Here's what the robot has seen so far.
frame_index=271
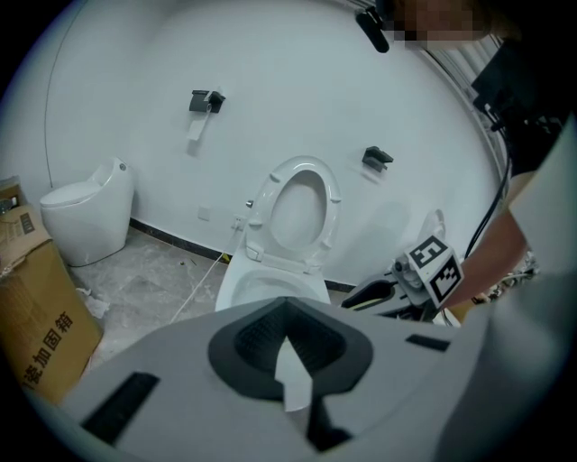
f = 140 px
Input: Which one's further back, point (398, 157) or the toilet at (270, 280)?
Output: Point (398, 157)
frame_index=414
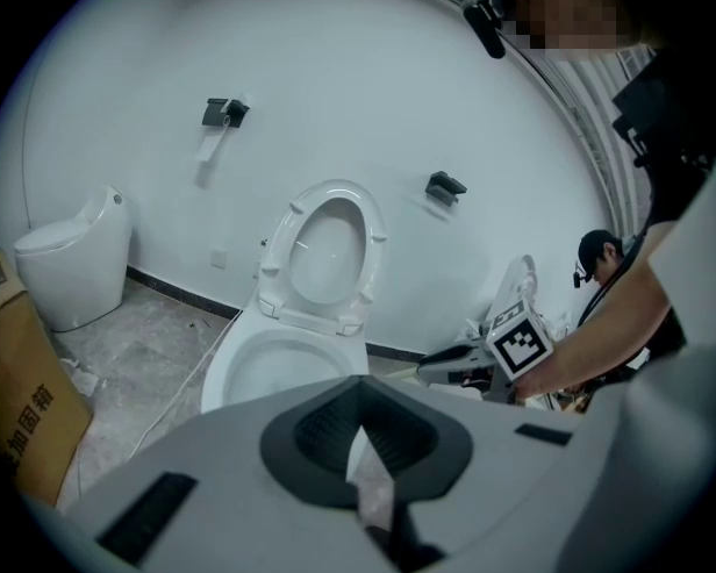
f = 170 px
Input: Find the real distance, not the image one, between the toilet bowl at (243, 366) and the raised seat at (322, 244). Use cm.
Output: 41.8 cm
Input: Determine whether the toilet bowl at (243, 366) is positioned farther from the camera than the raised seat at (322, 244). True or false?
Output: False
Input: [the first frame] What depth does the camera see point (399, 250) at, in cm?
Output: 104.5 cm
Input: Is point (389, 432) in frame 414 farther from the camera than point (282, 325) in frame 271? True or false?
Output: False
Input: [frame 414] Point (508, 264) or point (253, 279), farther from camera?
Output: Point (508, 264)
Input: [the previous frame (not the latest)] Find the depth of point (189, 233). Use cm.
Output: 89.9 cm
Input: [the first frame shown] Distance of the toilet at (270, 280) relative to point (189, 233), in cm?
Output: 78.4 cm
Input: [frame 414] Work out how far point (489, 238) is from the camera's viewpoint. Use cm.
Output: 93.5 cm
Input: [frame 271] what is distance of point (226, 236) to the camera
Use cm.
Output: 92.0 cm
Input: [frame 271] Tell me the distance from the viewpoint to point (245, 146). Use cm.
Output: 72.9 cm
